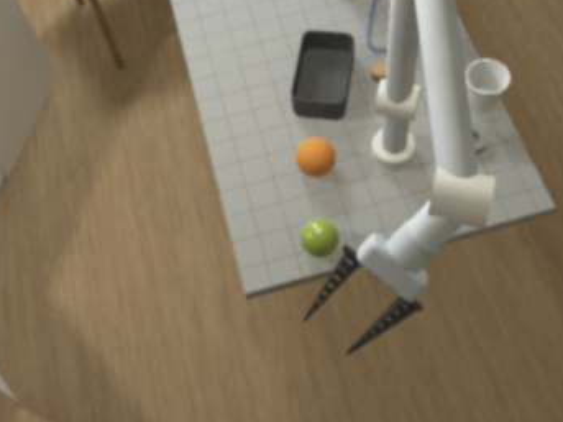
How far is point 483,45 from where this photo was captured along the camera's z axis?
106.54 inches

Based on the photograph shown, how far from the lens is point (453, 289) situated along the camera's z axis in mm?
2284

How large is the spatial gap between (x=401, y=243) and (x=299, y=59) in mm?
765

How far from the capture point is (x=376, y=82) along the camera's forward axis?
163.7 cm

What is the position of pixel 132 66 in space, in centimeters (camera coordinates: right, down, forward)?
(-54.8, -53.1, 279.1)

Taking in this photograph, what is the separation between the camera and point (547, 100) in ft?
8.439

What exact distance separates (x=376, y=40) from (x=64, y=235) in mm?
1295

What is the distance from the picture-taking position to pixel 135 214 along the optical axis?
98.35 inches

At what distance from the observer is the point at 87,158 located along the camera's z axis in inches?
103.02

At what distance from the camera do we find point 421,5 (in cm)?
95.6

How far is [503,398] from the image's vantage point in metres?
2.124

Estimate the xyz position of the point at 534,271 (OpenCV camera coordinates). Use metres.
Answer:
(0.766, 0.184, 2.289)

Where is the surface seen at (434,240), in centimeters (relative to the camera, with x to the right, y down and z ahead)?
(19.2, 3.7, 95.4)

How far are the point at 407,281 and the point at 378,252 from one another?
5.5cm

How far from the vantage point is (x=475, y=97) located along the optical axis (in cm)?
153.7
